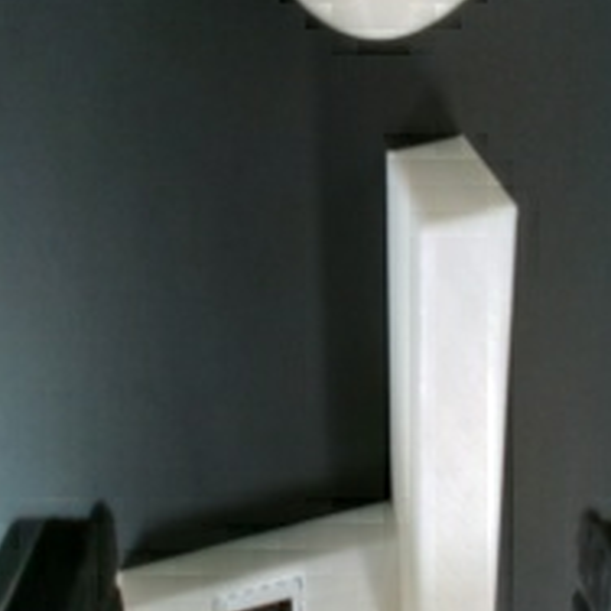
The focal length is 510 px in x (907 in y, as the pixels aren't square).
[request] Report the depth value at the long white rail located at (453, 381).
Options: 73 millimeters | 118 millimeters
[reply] 118 millimeters
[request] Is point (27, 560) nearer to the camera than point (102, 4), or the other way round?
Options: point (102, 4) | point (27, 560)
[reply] point (27, 560)
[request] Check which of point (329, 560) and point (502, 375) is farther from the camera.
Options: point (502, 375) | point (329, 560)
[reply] point (329, 560)
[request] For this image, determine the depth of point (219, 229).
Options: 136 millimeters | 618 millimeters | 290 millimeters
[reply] 136 millimeters
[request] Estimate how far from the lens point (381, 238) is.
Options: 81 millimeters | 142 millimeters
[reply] 142 millimeters
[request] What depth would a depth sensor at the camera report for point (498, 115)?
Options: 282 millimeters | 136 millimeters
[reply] 136 millimeters
